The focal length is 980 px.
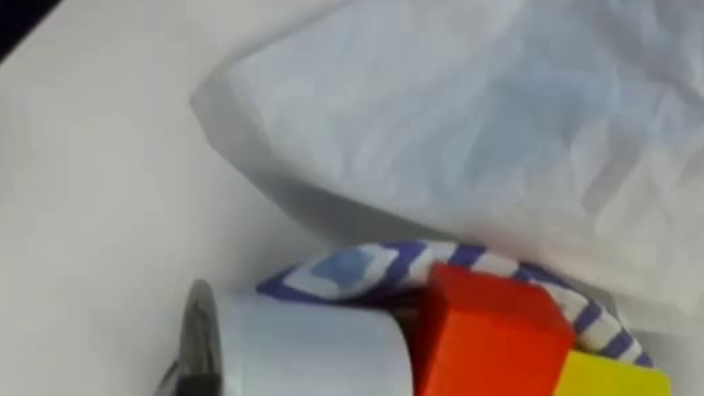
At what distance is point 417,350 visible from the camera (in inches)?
8.44

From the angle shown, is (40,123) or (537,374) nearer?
(537,374)

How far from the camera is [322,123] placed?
25.9cm

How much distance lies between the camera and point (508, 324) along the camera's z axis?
0.21m

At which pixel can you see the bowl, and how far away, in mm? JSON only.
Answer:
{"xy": [360, 274], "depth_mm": 223}

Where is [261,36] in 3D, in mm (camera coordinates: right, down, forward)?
(-25, -43, 269)

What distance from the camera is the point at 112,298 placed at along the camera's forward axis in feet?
0.91

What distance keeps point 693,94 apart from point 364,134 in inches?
3.14

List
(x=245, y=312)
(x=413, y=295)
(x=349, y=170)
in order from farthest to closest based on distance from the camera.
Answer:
(x=349, y=170), (x=413, y=295), (x=245, y=312)

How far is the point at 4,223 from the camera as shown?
0.27m

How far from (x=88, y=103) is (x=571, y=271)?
0.14 meters

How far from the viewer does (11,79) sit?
0.871 feet

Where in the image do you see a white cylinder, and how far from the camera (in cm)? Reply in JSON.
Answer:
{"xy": [313, 394], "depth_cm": 19.1}

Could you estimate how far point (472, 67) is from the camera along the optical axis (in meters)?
0.26

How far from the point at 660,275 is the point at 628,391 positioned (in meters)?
0.03

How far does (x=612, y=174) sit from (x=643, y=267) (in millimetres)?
25

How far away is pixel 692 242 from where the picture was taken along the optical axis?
241mm

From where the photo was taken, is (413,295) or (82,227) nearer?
(413,295)

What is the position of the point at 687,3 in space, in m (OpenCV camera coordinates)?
(0.077, -0.045, 0.239)
